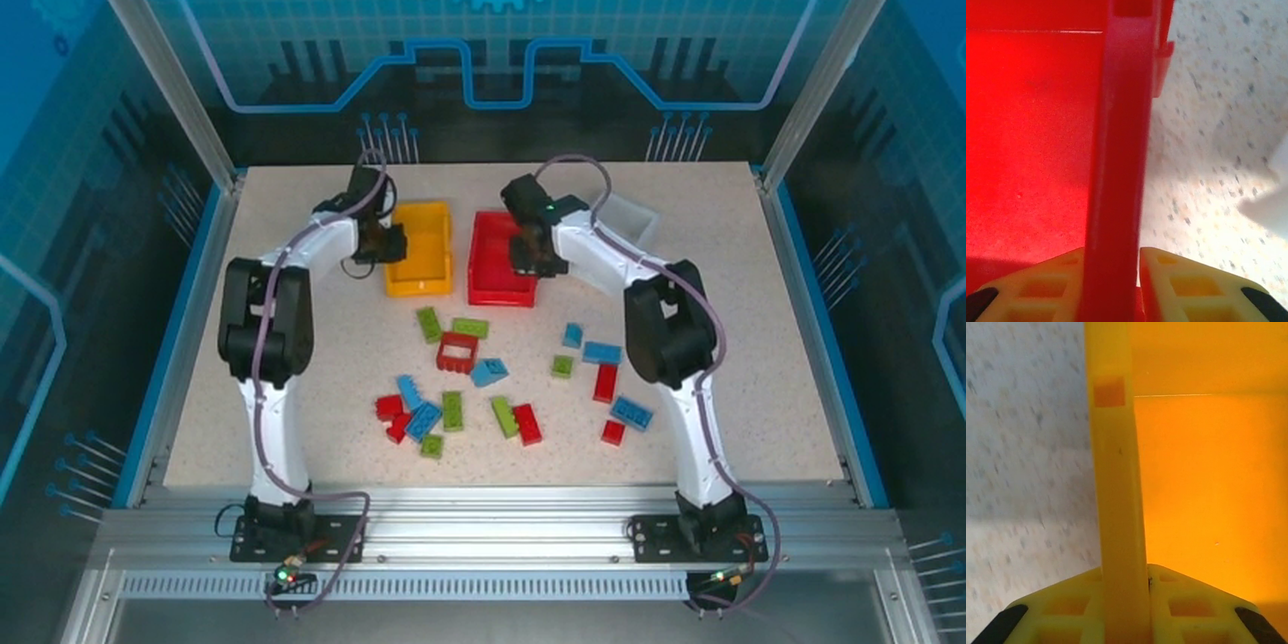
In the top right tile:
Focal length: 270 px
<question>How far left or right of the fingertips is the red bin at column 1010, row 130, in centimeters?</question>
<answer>left 5.4</answer>
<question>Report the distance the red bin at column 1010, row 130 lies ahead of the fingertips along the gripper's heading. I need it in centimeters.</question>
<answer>6.0</answer>
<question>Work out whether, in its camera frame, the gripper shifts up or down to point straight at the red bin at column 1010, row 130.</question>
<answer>up</answer>
